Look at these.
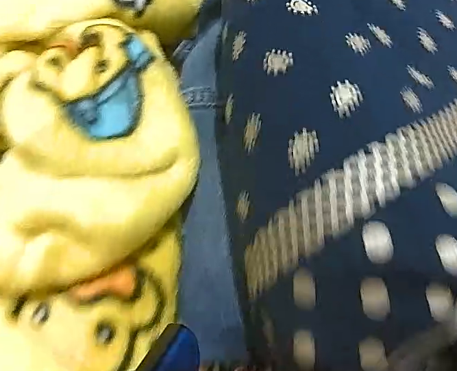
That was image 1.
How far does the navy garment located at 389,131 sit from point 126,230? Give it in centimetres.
Best guess: 10.9 cm.
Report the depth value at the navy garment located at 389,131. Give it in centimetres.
11.9 cm or so.
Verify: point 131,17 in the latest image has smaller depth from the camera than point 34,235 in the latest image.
nope
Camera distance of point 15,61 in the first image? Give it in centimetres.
Approximately 18.6 cm.
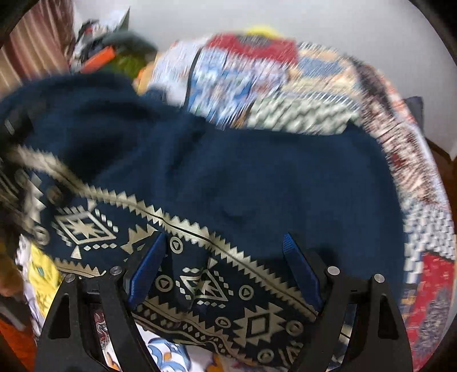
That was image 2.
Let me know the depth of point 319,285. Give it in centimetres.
6.3 cm or so.
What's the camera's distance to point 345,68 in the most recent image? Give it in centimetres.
It's about 25.2 cm away.
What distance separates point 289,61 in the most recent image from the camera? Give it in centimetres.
The depth is 32.6 cm.
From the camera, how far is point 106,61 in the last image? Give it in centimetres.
I'd say 78.1 cm.
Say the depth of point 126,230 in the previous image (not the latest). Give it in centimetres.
17.0 cm from the camera.
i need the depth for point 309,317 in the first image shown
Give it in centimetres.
It's about 11.4 cm away.
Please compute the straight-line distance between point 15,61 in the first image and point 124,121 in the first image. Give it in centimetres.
approx 7.4 cm
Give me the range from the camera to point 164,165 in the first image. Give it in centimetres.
Somewhere near 18.3 cm.
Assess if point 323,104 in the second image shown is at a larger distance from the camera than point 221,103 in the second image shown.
nope
